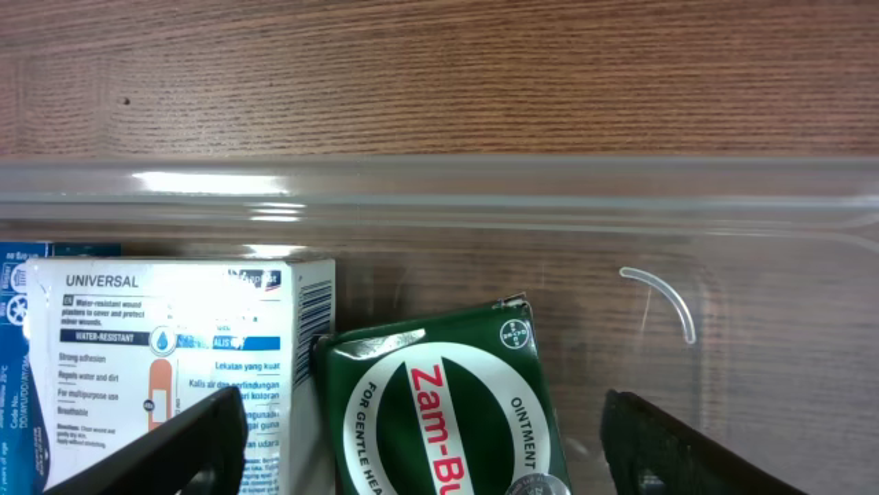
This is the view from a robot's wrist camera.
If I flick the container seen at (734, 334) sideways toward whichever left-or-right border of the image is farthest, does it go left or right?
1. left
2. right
1.
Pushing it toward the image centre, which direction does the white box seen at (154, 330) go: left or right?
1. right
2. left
1.
